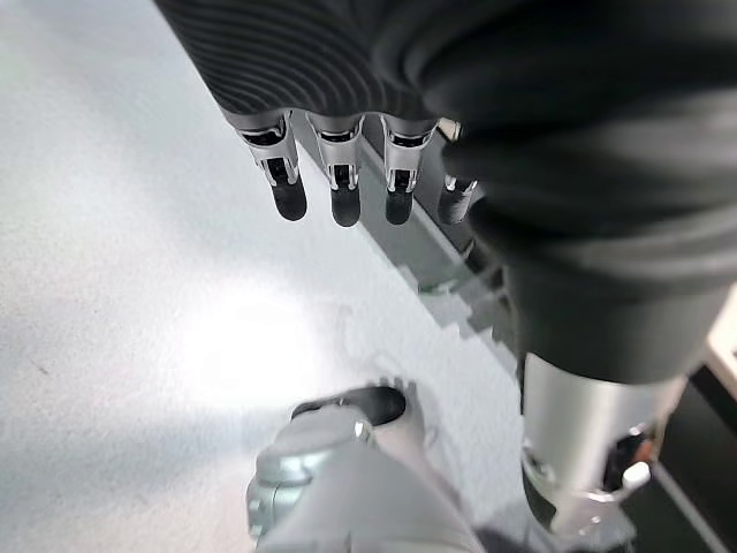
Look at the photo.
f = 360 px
1. what is distance of point (343, 160) to the camera
A: 16.8 centimeters
B: 24.1 centimeters
A
2. I'd like the distance from the camera to point (171, 137).
A: 74.9 centimeters
B: 274.2 centimeters
C: 143.3 centimeters
D: 524.6 centimeters
A
3. In this photo, does point (105, 177) lie less than 37 centimeters from the point the shot was taken from?
A: No
B: Yes
A
4. Of point (42, 478) and point (561, 493), which one is farther from the camera?
A: point (42, 478)
B: point (561, 493)
A
